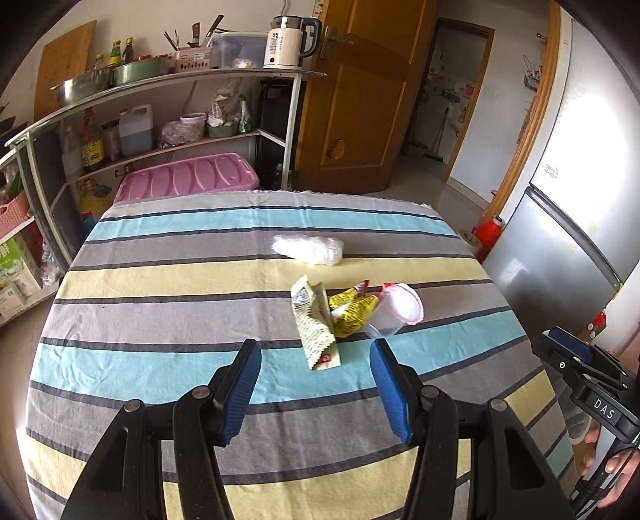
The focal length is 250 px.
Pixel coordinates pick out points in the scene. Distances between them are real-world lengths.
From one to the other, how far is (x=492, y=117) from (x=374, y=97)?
5.068 ft

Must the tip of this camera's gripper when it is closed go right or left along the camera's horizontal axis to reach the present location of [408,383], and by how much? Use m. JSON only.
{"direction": "right", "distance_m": 0.034}

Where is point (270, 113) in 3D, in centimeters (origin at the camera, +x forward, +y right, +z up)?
(98.7, -22.8, 81.4)

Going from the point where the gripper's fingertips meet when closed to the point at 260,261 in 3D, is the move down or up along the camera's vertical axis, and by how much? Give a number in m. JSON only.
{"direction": "up", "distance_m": 0.054}

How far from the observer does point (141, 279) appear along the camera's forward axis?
20.9 cm

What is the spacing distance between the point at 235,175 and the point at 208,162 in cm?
20.6

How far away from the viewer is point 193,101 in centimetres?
83.9

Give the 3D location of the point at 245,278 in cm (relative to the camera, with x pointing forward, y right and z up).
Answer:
(23.4, -7.1, 0.2)

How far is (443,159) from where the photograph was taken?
2.978 meters

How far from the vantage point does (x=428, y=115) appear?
2558 millimetres

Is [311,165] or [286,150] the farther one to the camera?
[311,165]

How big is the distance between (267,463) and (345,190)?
58.35 inches

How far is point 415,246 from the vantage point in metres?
0.322

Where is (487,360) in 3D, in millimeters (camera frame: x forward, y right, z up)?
(207, 182, -86)

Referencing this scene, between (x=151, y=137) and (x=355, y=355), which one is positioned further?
(x=151, y=137)

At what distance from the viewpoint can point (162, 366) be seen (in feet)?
0.514

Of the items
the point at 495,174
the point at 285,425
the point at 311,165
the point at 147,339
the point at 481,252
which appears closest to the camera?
the point at 285,425

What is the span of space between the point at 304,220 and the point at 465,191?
8.318ft

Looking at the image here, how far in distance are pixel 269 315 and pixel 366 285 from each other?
93 mm

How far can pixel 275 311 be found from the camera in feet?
0.702

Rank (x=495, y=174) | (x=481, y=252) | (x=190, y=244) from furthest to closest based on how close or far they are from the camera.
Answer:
(x=495, y=174), (x=481, y=252), (x=190, y=244)

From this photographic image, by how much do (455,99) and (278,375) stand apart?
4.039 meters

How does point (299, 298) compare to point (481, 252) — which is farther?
point (481, 252)

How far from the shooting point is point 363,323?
8.02 inches

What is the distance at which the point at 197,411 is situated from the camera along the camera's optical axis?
63mm

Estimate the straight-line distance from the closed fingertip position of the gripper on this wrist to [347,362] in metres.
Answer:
0.073

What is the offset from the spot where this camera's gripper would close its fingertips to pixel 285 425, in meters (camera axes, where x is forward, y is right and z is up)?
(0.017, -0.022, -0.066)
